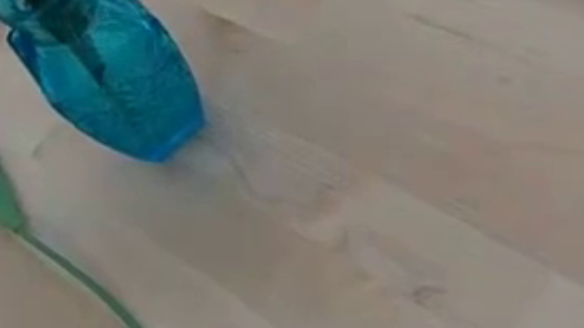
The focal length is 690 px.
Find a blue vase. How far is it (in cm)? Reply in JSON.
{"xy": [96, 50], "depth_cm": 32.7}
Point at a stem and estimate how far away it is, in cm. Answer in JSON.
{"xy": [30, 239], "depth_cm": 41.6}
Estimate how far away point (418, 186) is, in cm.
35.9
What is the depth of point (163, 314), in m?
0.374
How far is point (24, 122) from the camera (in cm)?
45.5
